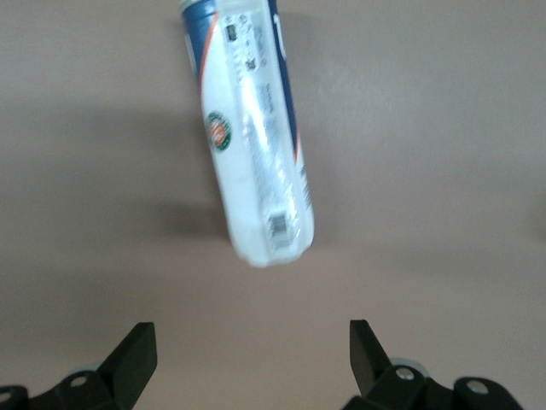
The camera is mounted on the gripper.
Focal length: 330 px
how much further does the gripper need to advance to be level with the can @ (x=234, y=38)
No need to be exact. 9 centimeters
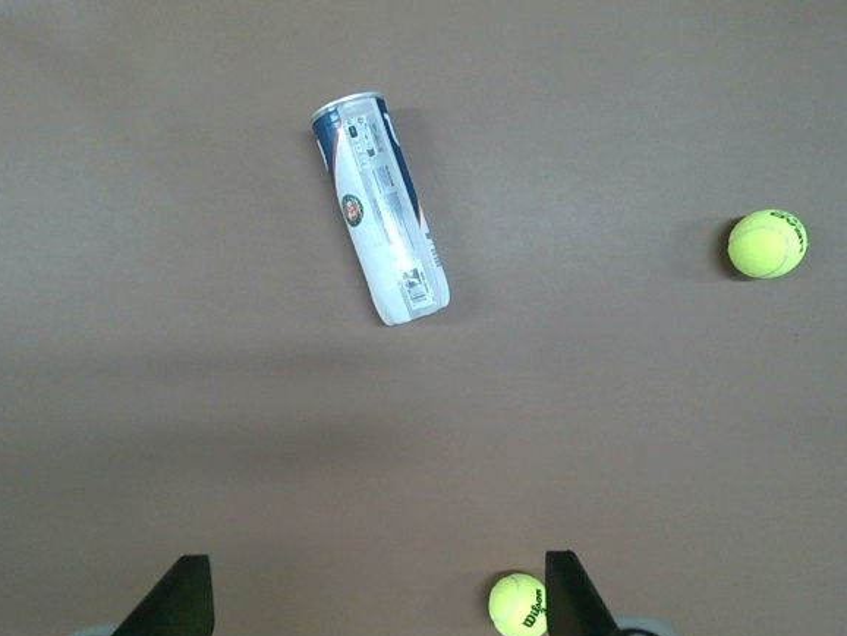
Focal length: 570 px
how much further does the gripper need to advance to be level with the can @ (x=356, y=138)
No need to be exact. 38 centimeters
